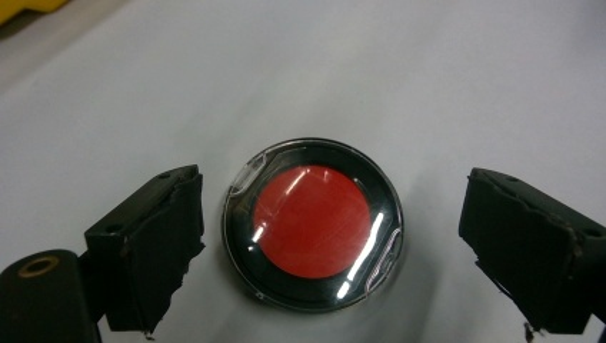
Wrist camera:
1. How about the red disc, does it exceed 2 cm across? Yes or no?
yes
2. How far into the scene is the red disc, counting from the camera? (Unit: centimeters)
10.8
